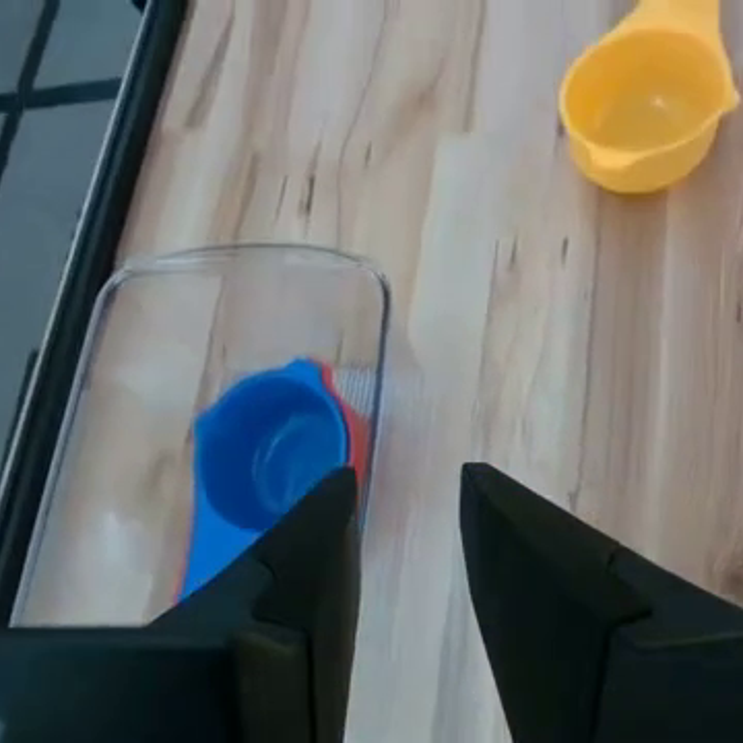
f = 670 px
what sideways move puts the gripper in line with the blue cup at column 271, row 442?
Left 5.1 cm
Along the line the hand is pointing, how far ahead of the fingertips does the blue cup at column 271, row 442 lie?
23.7 cm
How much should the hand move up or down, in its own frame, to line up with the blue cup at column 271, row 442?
Down 10.3 cm
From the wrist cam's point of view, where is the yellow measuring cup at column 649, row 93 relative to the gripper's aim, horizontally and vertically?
Right 15.2 cm, up 7.7 cm
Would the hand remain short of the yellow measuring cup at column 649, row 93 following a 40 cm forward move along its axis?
Nope
